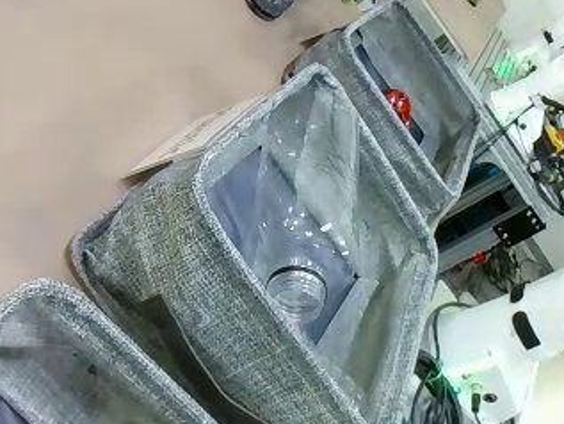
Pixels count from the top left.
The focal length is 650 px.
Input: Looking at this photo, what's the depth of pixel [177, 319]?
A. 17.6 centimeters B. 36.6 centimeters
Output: B
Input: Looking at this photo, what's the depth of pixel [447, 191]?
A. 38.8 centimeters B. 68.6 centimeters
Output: B
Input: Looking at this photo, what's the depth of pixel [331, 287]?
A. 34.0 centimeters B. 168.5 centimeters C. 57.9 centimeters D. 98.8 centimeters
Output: C
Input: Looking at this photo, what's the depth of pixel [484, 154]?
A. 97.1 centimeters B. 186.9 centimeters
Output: B
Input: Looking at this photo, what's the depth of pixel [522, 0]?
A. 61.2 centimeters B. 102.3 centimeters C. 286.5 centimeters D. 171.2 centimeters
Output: C
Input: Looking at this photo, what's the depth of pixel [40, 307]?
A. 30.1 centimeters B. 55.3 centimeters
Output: A
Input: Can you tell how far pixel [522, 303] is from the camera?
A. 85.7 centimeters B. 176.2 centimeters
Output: A
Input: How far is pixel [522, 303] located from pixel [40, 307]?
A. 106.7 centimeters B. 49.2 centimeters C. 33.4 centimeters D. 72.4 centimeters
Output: D
